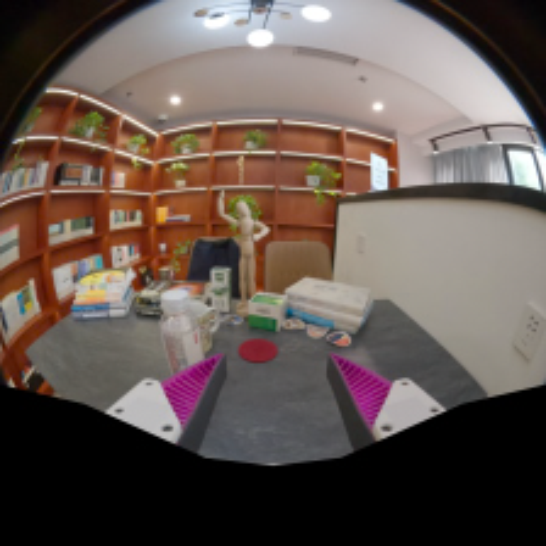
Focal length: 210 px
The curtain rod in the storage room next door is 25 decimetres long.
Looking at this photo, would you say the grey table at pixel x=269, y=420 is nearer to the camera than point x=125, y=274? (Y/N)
Y
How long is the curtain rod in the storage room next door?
25 decimetres
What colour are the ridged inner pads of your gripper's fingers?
Bright purple-magenta
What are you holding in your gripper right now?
Nothing, it's empty
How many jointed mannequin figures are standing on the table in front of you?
There is one mannequin figure on the table.
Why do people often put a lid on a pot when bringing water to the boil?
A lid keeps the heat in, so the water boils sooner.
